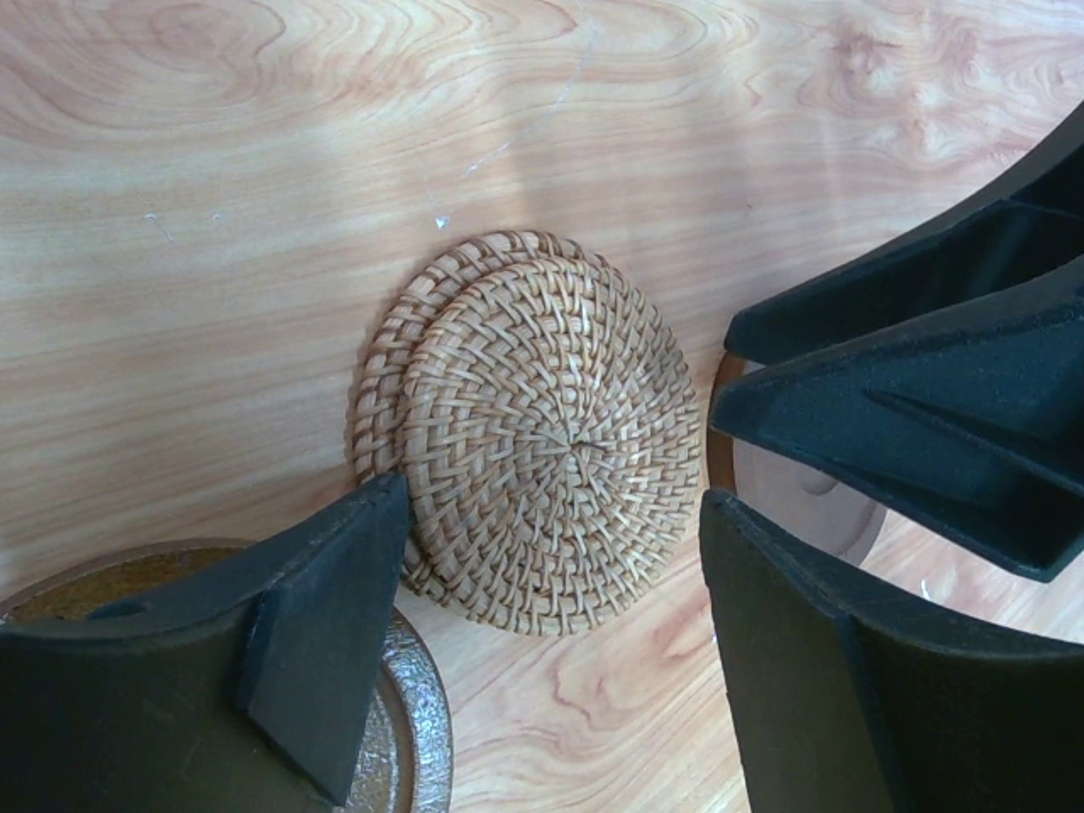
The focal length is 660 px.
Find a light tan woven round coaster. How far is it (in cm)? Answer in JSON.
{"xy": [551, 432], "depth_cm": 17.1}
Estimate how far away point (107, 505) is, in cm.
12.4
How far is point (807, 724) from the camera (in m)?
0.08
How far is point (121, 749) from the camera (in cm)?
5.7
